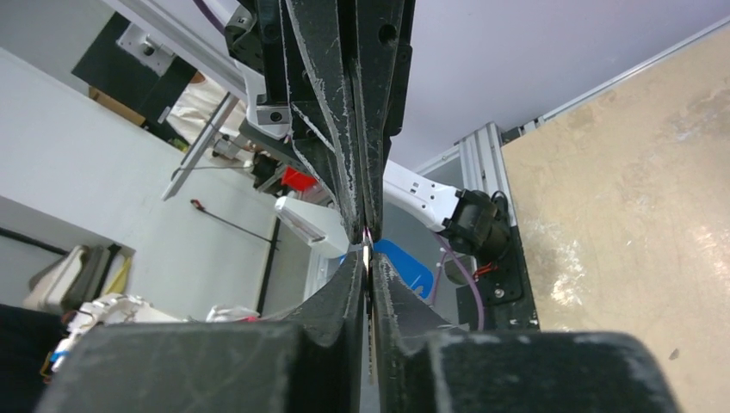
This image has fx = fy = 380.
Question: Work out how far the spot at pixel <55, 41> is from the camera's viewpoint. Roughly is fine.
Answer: 2.3 m

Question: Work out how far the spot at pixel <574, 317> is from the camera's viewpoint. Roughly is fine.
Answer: 0.5 m

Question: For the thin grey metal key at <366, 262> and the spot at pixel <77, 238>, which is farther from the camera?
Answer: the spot at pixel <77, 238>

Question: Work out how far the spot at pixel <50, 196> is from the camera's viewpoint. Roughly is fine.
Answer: 2.1 m

